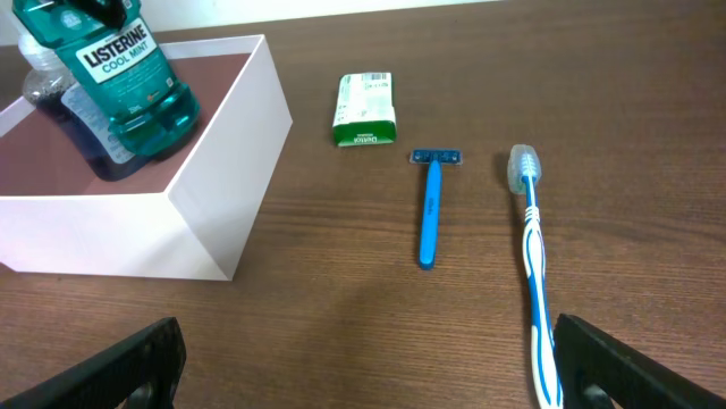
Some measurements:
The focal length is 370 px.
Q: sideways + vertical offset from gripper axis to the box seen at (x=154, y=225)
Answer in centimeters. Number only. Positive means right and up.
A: (-12.2, -3.1)
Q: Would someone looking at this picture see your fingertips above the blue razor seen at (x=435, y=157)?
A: No.
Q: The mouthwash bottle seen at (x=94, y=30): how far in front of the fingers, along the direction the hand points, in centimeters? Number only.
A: 20.6
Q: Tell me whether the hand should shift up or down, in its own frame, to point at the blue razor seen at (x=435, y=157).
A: down
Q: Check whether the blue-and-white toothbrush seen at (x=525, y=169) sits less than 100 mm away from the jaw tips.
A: No.
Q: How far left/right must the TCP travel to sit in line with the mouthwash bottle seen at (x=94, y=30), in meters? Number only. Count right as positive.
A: -0.185
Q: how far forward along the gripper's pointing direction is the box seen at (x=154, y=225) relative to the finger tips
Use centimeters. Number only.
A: 11.9
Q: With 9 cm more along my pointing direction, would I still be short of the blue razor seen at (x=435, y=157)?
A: Yes.
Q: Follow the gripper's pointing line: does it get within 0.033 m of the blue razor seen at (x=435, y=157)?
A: No.
